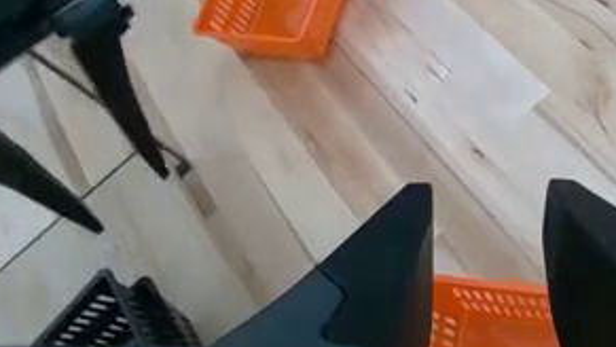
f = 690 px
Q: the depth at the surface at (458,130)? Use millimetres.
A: 526 mm
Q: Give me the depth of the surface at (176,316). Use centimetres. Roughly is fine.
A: 50 cm
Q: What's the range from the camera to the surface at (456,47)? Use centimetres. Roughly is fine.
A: 55 cm
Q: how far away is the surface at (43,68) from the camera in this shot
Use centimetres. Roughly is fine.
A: 78 cm
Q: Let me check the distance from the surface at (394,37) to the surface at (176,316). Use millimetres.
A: 278 mm
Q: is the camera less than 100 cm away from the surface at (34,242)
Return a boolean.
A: true
